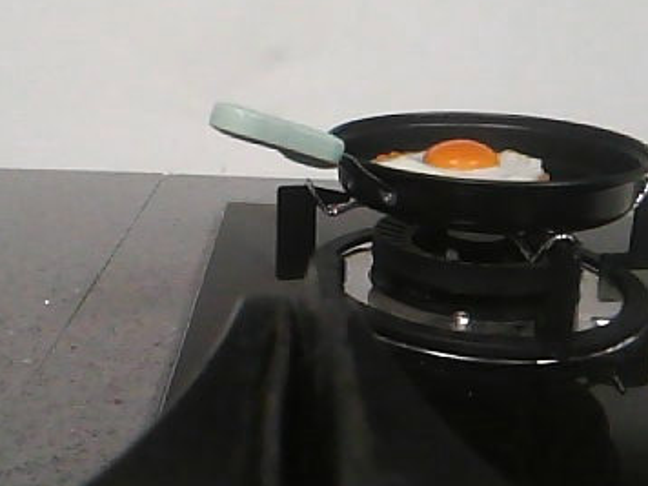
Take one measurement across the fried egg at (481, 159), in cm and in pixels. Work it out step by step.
True size ~ 8.4 cm
Opposite edges: (394, 151), (541, 166)
Size in pixels = sqrt((541 - 394)**2 + (166 - 151)**2) = 148 px
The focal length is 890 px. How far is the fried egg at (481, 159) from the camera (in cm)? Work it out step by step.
Distance = focal length * true size / size in pixels = 890 * 8.4 / 148 = 50.5 cm
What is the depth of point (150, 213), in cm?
64.7
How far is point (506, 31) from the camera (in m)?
0.735
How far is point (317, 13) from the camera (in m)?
0.730
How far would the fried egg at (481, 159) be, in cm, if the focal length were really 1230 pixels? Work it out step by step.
Distance = focal length * true size / size in pixels = 1230 * 8.4 / 148 = 69.8 cm
